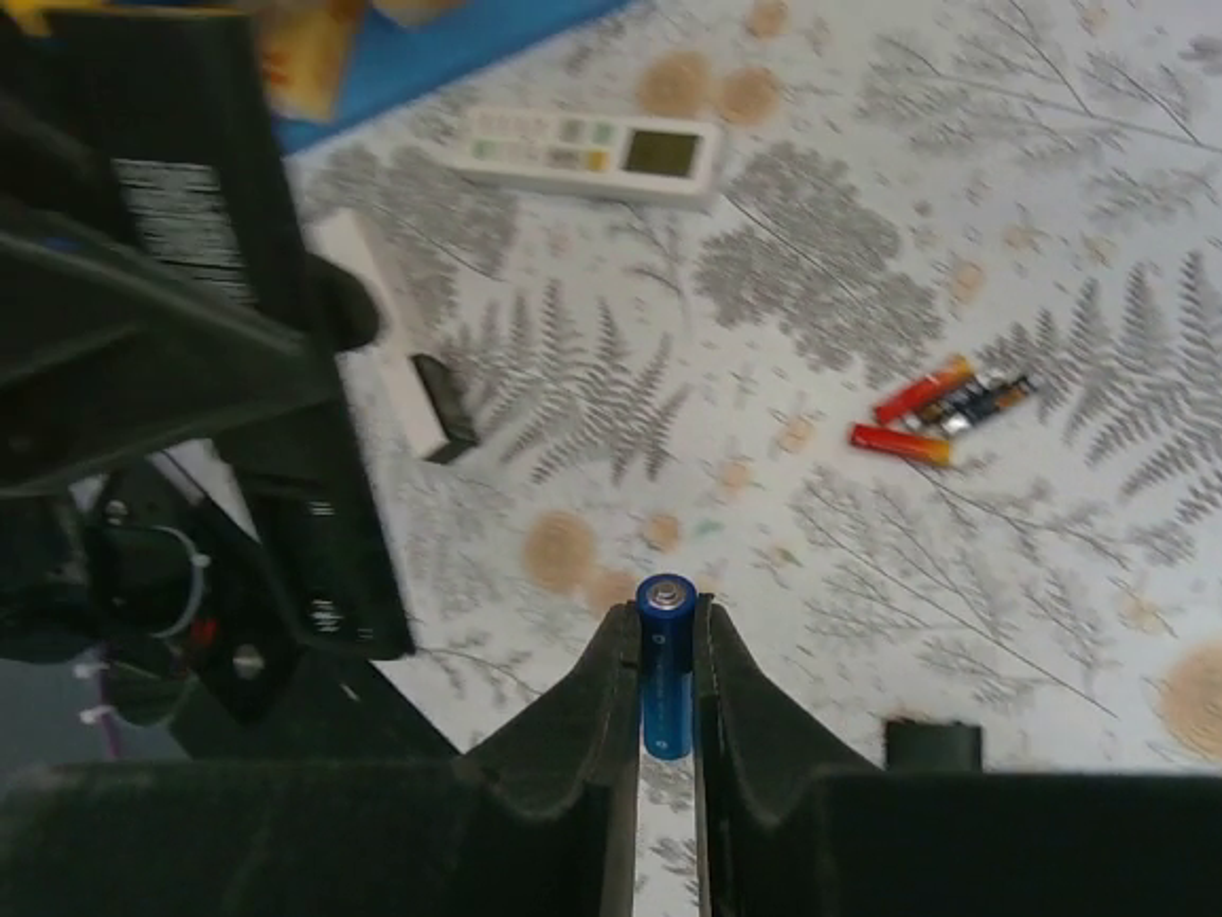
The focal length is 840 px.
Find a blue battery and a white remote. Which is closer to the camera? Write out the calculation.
Blue battery: at (666, 598), depth ≈ 14.0 cm
White remote: at (651, 159), depth ≈ 39.2 cm
Compare the depths: 14.0 < 39.2
Closer to the camera: blue battery
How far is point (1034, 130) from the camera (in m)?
0.348
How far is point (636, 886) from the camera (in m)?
0.383
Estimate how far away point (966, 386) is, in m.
0.341
